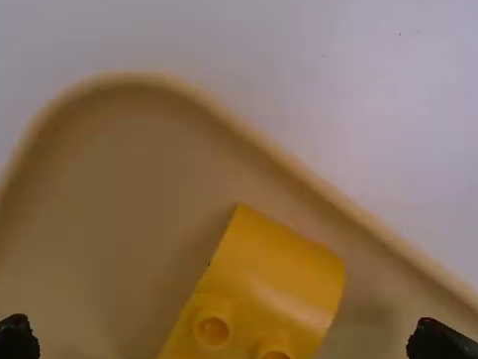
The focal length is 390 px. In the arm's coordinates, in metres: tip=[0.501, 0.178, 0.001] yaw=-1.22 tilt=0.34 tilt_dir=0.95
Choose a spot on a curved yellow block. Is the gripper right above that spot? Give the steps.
Curved yellow block: pixel (255, 318)
Where the gripper would land: (221, 338)
Error right in the picture ~ 0.008 m
Error up in the picture ~ 0.009 m
Picture right, in the arm's axes = (cos(yaw), sin(yaw)) = (cos(-1.22), sin(-1.22)) = (0.344, -0.939)
Picture up, in the arm's axes = (-sin(yaw), cos(yaw)) = (0.939, 0.344)
Move = error right * picture right + error up * picture up = 0.008 * (0.344, -0.939) + 0.009 * (0.939, 0.344) = (0.011, -0.004) m
Goal = tip + move = (0.501, 0.178) + (0.011, -0.004) = (0.512, 0.174) m
Length of the move = sqrt(0.011**2 + (-0.004)**2) = 0.012 m
Lined up (within 0.02 m)? 0.012 < 0.02, so yes
